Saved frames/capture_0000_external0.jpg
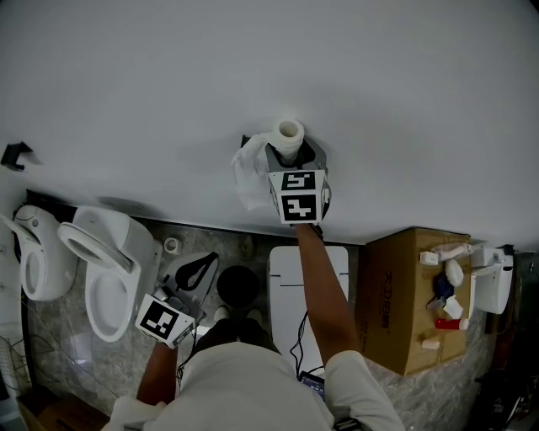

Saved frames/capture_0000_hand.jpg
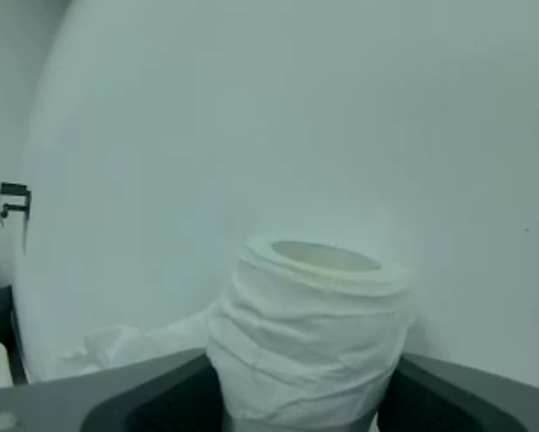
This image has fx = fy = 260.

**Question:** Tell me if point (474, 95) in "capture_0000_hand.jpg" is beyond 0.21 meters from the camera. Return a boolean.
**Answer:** false

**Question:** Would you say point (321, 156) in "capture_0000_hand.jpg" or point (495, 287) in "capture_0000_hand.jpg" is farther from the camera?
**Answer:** point (321, 156) in "capture_0000_hand.jpg"

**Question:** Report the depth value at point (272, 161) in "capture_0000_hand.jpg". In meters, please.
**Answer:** approx. 0.171 meters

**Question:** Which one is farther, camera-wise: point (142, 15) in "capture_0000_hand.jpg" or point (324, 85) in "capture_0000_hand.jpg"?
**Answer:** point (142, 15) in "capture_0000_hand.jpg"

